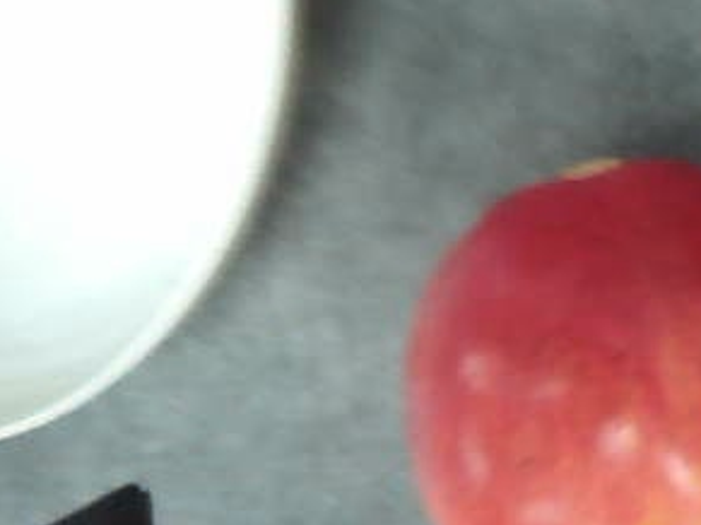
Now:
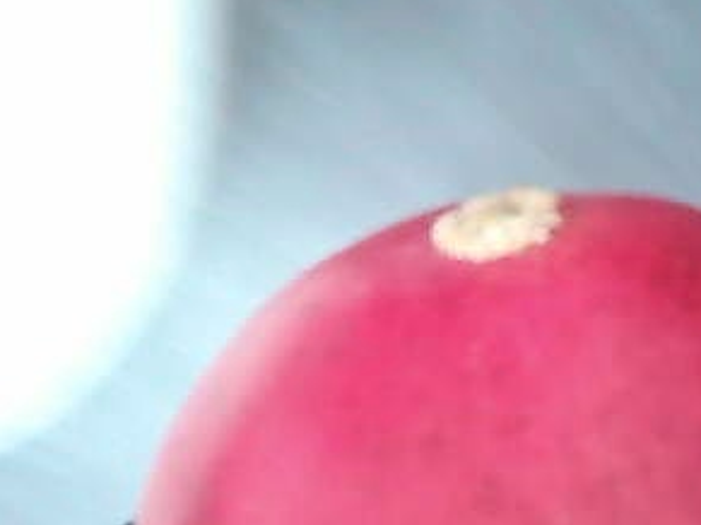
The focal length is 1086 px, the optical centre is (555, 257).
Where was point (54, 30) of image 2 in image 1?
[179, 108]
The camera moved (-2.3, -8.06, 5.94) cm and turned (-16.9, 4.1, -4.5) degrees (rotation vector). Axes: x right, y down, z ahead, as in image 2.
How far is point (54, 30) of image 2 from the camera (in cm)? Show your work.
Match in image 1: (179, 108)
Lens distortion: small
Without the rotation = (179, 108) rotated by (16.9, -4.1, 4.5) degrees = (76, -290)
Shift in y = -290 - 30 = -320 px
Pixels from centre = -290 - 257 = -547 px
Depth = (focal length * move down - pixels from centre * move ahead) / shift = (1086 * (-8.06) - (-547) * 5.94) / (-320) = (-8753.16 - (-3249.18)) / (-320) = -5503.98 / (-320) = 17.2 cm
